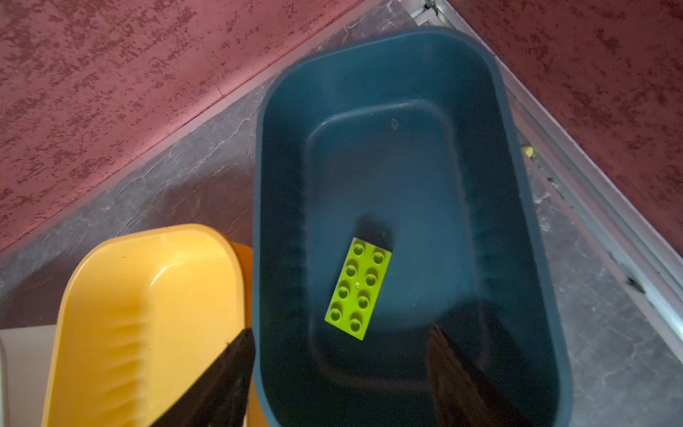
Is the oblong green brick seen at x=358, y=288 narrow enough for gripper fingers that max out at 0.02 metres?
no
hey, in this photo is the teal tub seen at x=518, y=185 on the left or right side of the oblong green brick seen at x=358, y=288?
right
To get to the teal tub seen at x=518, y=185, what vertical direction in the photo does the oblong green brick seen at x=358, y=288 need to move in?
up
